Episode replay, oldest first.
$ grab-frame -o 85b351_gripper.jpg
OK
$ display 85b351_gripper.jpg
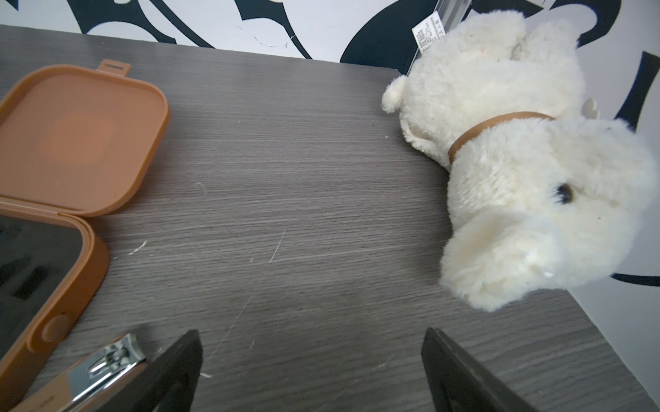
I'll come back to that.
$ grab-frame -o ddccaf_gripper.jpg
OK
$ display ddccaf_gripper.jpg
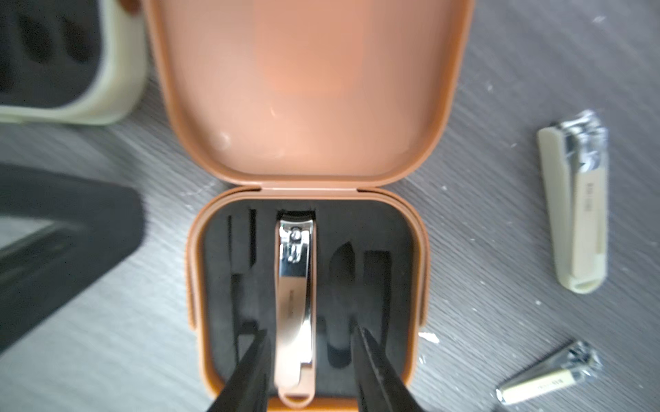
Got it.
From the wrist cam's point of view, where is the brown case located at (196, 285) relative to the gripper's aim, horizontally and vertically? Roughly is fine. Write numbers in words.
Six centimetres left and one centimetre up.
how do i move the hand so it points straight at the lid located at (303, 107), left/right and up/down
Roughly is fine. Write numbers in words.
One centimetre left and eight centimetres up.
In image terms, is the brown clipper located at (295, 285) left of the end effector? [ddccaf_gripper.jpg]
Yep.
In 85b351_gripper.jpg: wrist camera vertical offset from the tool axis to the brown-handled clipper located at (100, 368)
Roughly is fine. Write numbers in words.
Three centimetres down.
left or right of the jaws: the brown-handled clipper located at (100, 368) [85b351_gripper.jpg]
Left.
